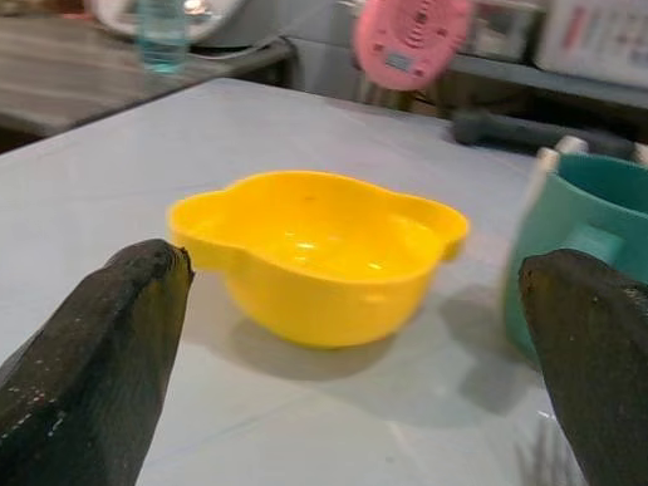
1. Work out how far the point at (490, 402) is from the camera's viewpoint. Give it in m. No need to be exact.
0.23
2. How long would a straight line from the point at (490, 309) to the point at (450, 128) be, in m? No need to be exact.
0.35
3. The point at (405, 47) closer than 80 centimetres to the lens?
Yes
